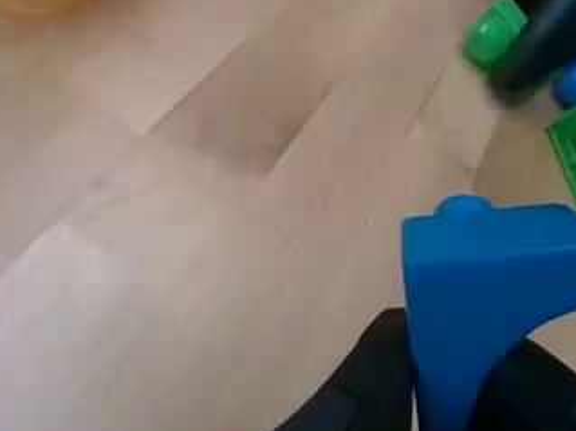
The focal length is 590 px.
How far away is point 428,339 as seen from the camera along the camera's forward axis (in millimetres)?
81

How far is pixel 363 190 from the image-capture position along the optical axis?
0.921ft

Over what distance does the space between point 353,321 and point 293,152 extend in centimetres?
8.2

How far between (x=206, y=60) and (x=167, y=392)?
0.483ft

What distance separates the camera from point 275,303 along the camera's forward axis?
0.232m

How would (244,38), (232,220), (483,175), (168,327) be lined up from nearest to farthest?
(168,327) → (232,220) → (244,38) → (483,175)

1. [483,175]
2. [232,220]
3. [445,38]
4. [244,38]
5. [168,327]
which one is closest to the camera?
[168,327]

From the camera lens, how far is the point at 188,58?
268 mm

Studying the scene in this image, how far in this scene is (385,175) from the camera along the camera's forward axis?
0.292 metres

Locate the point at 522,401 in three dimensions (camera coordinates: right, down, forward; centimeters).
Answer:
(2.9, 2.3, 6.8)

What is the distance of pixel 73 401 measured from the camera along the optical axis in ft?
0.610

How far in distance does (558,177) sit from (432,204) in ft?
0.408

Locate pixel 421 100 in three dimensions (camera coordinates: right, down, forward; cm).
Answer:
(7.8, -6.7, 33.4)

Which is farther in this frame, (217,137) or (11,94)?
(217,137)

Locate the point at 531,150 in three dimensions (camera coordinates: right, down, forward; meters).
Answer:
(0.159, -0.043, 0.365)

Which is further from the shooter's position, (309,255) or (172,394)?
(309,255)

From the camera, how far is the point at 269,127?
0.271 meters

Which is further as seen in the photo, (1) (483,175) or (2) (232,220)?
(1) (483,175)

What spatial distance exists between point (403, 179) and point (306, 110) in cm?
6.0

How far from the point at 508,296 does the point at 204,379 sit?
5.85 inches

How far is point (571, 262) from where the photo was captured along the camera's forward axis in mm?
75

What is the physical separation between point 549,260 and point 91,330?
0.525 ft

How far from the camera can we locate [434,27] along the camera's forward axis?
1.222ft
